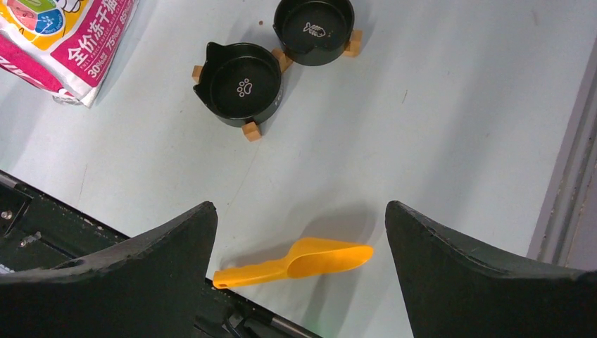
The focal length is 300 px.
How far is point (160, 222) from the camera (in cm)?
48.0
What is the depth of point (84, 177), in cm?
50.4
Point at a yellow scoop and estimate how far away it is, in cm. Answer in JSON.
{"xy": [317, 256], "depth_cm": 41.1}
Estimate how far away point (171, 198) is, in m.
0.486
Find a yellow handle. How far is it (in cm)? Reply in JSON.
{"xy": [264, 272], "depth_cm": 42.2}
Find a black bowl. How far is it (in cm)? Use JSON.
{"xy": [239, 89], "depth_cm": 48.7}
